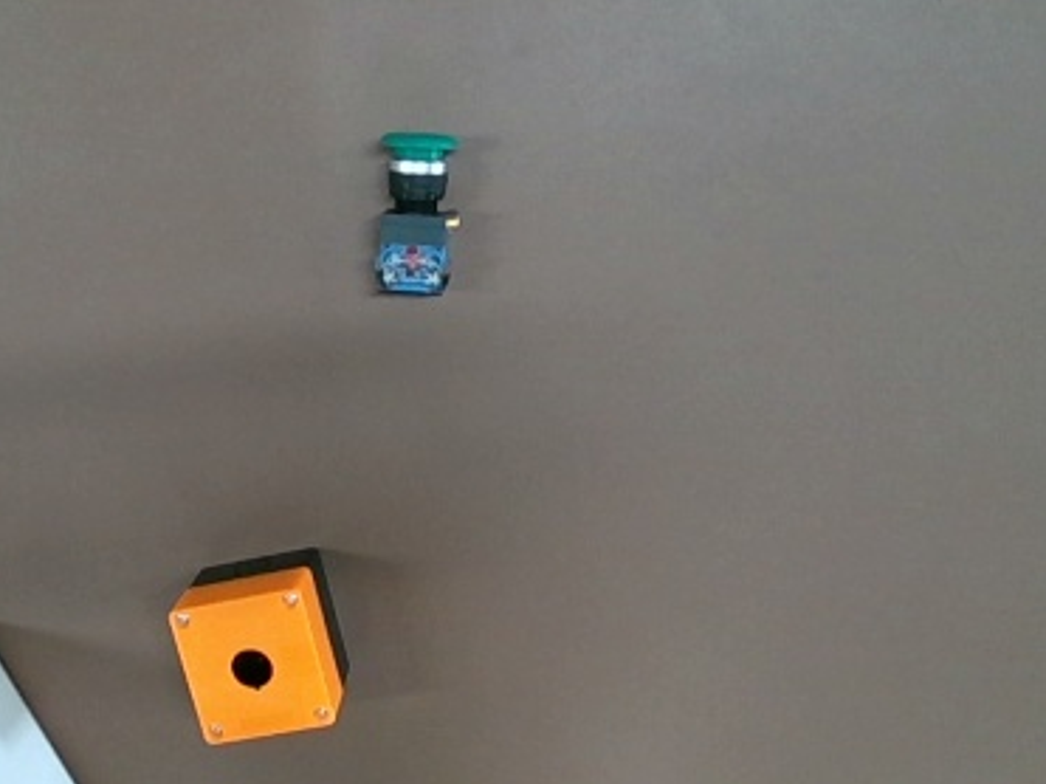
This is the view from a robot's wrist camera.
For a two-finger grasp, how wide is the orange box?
3 in
